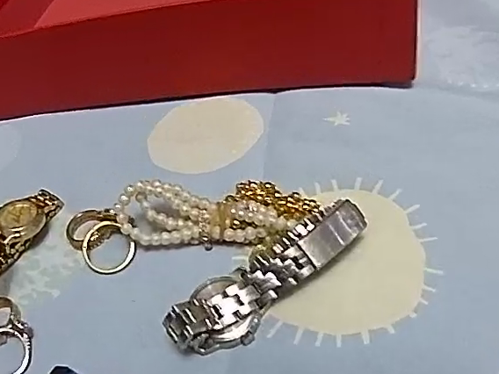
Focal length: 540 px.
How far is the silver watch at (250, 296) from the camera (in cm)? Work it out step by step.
True size: about 7.2 cm
Edge pixels: (176, 345), (365, 223)
Size in pixels = sqrt((365 - 176)^2 + (345 - 223)^2) = 225 px
Depth = focal length * true size / size in pixels = 540 * 7.2 / 225 = 17.3 cm
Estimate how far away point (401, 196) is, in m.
0.196
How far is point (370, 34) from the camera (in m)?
0.215
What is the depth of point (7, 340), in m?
0.172
